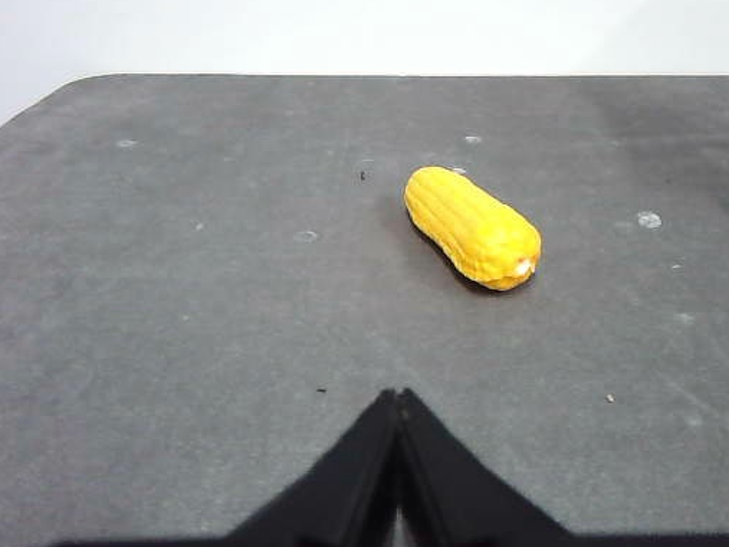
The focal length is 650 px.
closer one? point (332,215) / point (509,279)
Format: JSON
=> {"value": "point (509,279)"}
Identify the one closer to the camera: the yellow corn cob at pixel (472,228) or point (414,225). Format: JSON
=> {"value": "yellow corn cob at pixel (472,228)"}
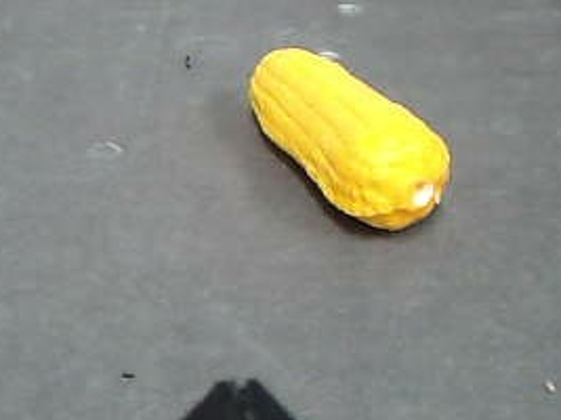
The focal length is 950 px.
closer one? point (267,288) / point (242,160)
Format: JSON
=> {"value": "point (267,288)"}
